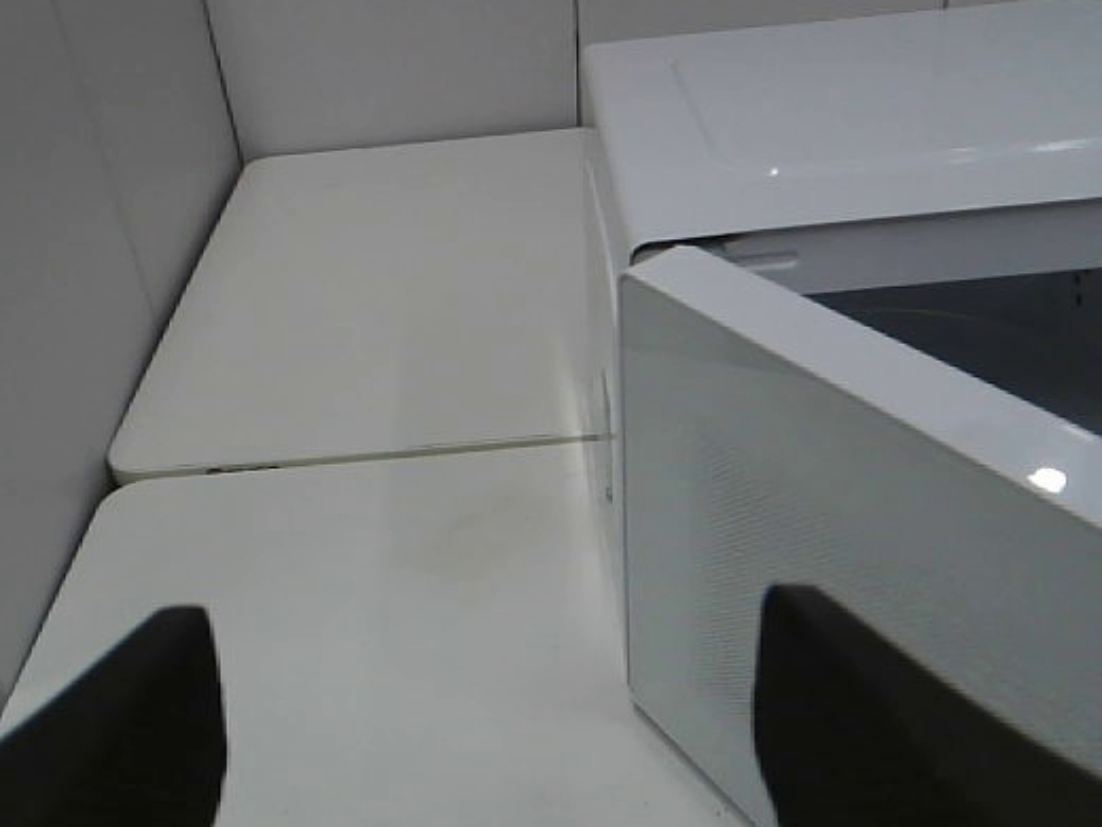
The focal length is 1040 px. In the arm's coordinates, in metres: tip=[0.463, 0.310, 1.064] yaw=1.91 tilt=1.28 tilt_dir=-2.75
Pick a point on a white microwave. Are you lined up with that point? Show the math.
White microwave: at (880, 268)
Where the gripper would land if it went straight down: below the image
Offset right in the image: about 0.133 m
Offset up in the image: about 0.274 m
Image right, in the arm's axes = (cos(yaw), sin(yaw)) = (cos(1.91), sin(1.91)) = (-0.333, 0.943)
Image up, in the arm's axes = (-sin(yaw), cos(yaw)) = (-0.943, -0.333)
Move = offset right * image right + offset up * image up = 0.133 * (-0.333, 0.943) + 0.274 * (-0.943, -0.333) = (-0.303, 0.034) m
New position = tip + move = (0.463, 0.310) + (-0.303, 0.034) = (0.160, 0.344) m
Length of the move = sqrt((-0.303)^2 + 0.034^2) = 0.305 m
Lined up (within 0.02 m)? 0.305 >= 0.02, so no
